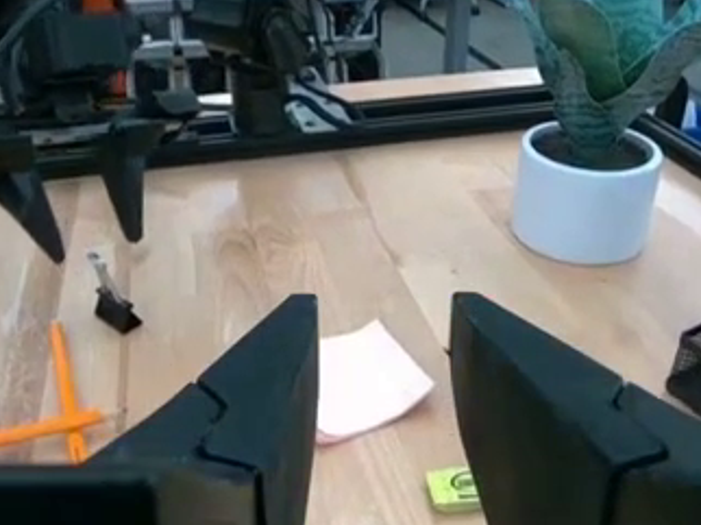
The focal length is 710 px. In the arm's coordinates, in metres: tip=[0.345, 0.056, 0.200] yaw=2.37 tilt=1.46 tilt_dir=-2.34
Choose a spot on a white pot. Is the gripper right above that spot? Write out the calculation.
White pot: pixel (582, 210)
Where the gripper would land: below the image
Offset right in the image ≈ 0.167 m
Offset up in the image ≈ 0.336 m
Image right, in the arm's axes = (cos(yaw), sin(yaw)) = (cos(2.37), sin(2.37)) = (-0.717, 0.697)
Image up, in the arm's axes = (-sin(yaw), cos(yaw)) = (-0.697, -0.717)
Move = offset right * image right + offset up * image up = 0.167 * (-0.717, 0.697) + 0.336 * (-0.697, -0.717) = (-0.354, -0.125) m
New position = tip + move = (0.345, 0.056) + (-0.354, -0.125) = (-0.009, -0.069) m
Distance to move = sqrt((-0.354)^2 + (-0.125)^2) = 0.375 m
Lined up (within 0.02 m)? 0.375 >= 0.02, so no
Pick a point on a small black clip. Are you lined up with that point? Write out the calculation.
Small black clip: pixel (118, 316)
Where the gripper would land: below the image
Offset right in the image ≈ -0.143 m
Offset up in the image ≈ 0.276 m
Image right, in the arm's axes = (cos(yaw), sin(yaw)) = (cos(2.37), sin(2.37)) = (-0.717, 0.697)
Image up, in the arm's axes = (-sin(yaw), cos(yaw)) = (-0.697, -0.717)
Move = offset right * image right + offset up * image up = -0.143 * (-0.717, 0.697) + 0.276 * (-0.697, -0.717) = (-0.090, -0.298) m
New position = tip + move = (0.345, 0.056) + (-0.090, -0.298) = (0.255, -0.242) m
Distance to move = sqrt((-0.090)^2 + (-0.298)^2) = 0.311 m
Lined up (within 0.02 m)? 0.311 >= 0.02, so no
